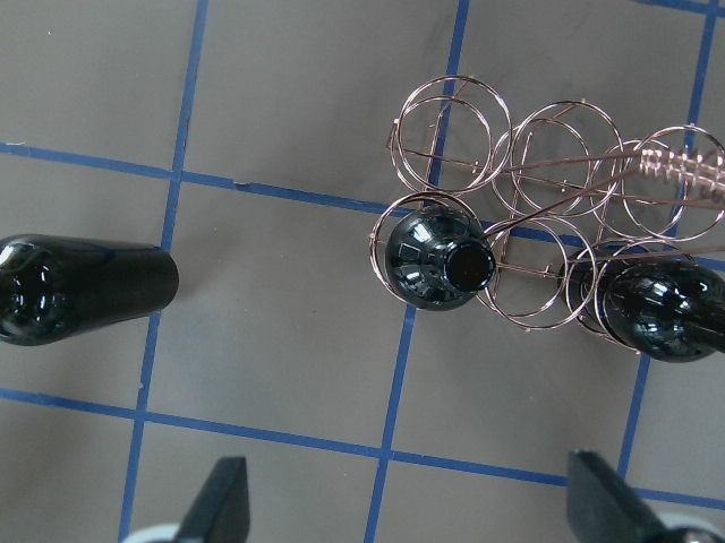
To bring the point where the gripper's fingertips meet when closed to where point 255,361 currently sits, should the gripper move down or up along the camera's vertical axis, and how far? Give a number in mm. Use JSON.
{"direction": "down", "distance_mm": 32}

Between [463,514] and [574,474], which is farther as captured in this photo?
[463,514]

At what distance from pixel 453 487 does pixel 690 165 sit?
1.389 ft

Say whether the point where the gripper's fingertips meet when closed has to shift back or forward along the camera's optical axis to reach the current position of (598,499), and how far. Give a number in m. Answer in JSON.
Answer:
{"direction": "back", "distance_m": 0.033}

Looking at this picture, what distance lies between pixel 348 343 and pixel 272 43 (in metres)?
0.296

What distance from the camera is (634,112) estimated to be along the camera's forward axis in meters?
0.502

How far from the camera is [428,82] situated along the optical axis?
18.82 inches

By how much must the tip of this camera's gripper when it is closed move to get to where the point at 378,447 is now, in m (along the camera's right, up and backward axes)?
(-0.001, -0.119, -0.362)

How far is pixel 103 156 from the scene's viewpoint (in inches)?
19.67

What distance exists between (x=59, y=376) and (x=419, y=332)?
0.357 meters

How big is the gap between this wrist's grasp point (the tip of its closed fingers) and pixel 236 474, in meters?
0.053

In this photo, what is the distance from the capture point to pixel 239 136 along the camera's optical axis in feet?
1.640

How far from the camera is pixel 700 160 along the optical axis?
0.622ft

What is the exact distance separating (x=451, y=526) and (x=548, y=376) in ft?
0.595

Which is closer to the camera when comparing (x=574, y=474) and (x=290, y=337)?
(x=574, y=474)

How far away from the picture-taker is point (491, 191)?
1.663ft

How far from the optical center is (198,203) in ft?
1.652

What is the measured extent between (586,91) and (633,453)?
362 mm

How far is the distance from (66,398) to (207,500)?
0.481 meters

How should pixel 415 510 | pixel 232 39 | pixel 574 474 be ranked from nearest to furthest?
pixel 574 474, pixel 232 39, pixel 415 510

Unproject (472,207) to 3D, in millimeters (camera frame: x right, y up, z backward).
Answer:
(101, 59, -507)

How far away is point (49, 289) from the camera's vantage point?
12.38 inches

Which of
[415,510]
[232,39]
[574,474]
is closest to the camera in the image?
[574,474]

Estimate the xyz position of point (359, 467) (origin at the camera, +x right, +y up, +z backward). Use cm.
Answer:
(-0.9, -20.0, -52.3)

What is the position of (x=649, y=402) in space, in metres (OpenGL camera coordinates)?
(0.280, -0.134, -0.521)

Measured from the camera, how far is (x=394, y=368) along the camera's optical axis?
20.34 inches

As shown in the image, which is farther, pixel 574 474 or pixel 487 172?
pixel 487 172
